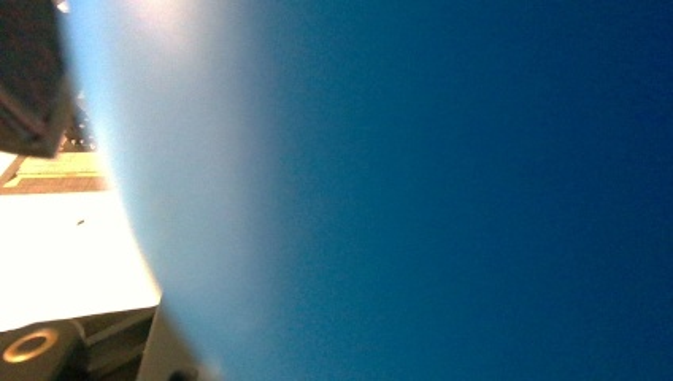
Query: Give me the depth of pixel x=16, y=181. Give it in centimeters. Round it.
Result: Roughly 65 centimeters from the viewpoint.
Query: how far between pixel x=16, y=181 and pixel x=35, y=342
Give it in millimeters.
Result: About 801 millimeters apart.
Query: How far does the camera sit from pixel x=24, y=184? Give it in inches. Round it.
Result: 25 inches, roughly.
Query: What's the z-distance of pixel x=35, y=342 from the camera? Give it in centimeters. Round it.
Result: Depth: 6 centimeters.
